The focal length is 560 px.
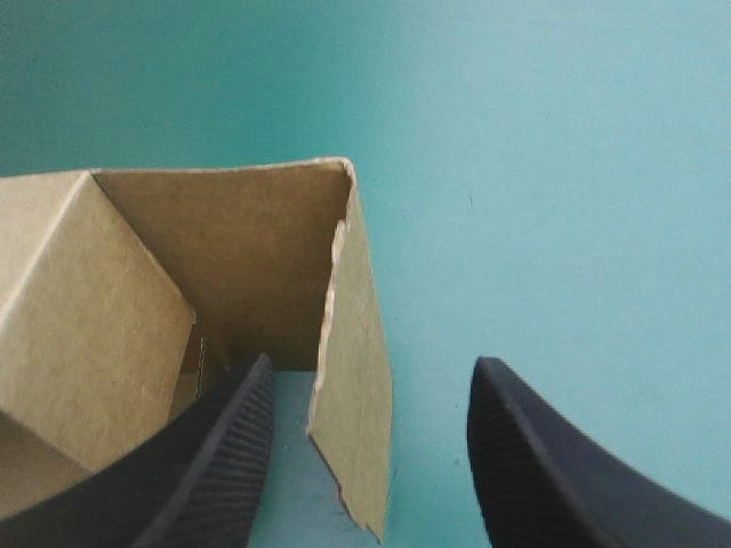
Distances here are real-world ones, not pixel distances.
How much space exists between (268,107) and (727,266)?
1.109 ft

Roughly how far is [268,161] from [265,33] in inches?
4.93

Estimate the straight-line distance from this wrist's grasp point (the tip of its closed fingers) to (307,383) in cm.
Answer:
24.4

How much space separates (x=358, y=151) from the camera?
42.0 centimetres

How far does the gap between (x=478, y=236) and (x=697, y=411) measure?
6.40 inches

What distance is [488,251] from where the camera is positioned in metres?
0.378

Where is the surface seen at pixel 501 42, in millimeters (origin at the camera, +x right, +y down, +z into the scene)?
(106, -158, 438)

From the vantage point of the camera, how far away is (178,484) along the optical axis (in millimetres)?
72

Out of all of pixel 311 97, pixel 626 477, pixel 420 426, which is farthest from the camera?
pixel 311 97

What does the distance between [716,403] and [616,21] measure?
0.286m

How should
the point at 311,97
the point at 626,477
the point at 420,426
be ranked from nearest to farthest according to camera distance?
the point at 626,477, the point at 420,426, the point at 311,97

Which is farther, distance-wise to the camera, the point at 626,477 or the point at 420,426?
the point at 420,426

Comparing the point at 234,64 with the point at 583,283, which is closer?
the point at 583,283

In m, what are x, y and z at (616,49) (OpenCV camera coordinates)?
(0.189, -0.149, 0.427)

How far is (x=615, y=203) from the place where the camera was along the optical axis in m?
0.382

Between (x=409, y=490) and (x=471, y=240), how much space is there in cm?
16.2

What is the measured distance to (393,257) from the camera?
0.384 meters

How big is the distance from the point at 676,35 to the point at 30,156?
509 millimetres

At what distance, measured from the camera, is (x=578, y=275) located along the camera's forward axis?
1.199 ft

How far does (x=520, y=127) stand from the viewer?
41.1 cm

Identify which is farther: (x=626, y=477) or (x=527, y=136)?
(x=527, y=136)

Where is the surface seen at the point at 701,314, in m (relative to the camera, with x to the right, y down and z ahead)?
(0.206, 0.041, 0.348)

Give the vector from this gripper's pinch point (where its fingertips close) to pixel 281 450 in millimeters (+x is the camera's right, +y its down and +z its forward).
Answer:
(-51, 90, 218)

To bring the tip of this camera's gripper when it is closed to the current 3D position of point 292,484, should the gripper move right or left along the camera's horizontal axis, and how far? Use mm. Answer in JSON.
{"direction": "left", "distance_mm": 43}

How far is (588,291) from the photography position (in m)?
0.361

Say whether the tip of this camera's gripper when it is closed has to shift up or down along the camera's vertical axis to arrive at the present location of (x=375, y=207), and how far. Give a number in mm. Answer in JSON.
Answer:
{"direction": "up", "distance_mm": 61}

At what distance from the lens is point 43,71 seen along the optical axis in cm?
48.9
